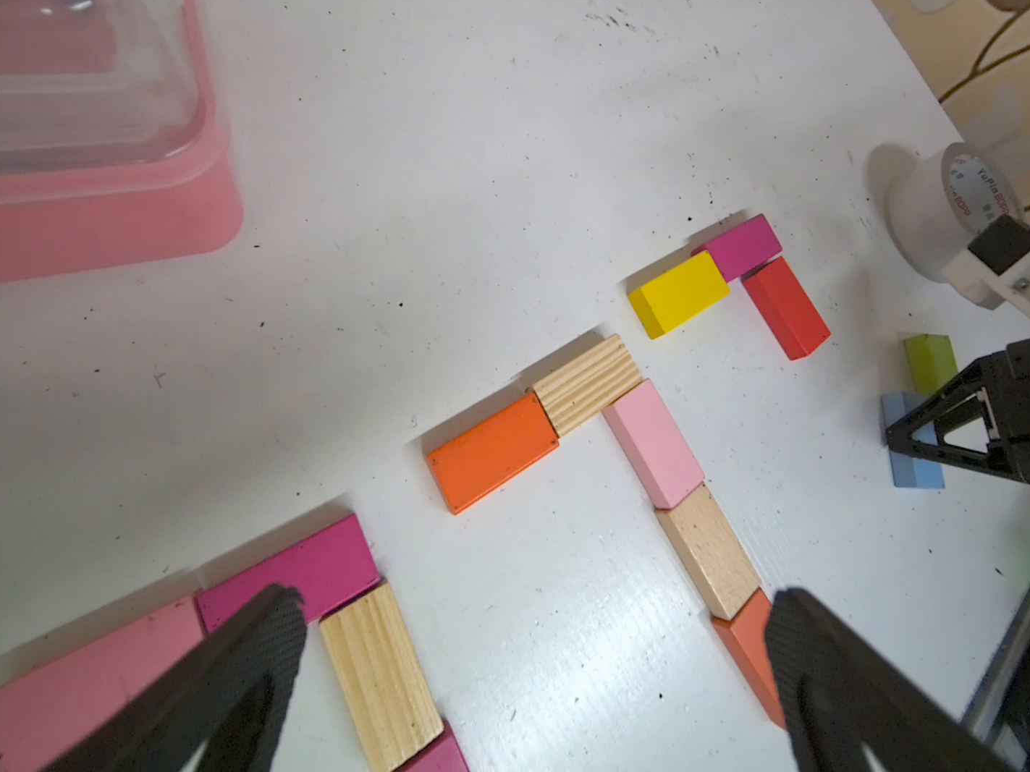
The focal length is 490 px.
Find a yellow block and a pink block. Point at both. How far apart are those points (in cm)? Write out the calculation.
Yellow block: pixel (673, 297), depth ≈ 28.9 cm
Pink block: pixel (639, 417), depth ≈ 26.0 cm
Gap across the image ≈ 6.8 cm
Depth gap = 28.9 − 26.0 = 2.9 cm
Straight-line distance = √(gap across the image² + depth gap²) = √(6.8² + 2.9²) = 7.4 cm
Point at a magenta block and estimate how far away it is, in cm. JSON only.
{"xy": [326, 565], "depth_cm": 19.5}
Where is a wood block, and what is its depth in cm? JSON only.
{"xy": [393, 710], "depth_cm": 19.0}
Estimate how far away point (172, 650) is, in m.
0.174
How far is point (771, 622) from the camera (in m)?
0.095
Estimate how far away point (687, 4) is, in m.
0.389
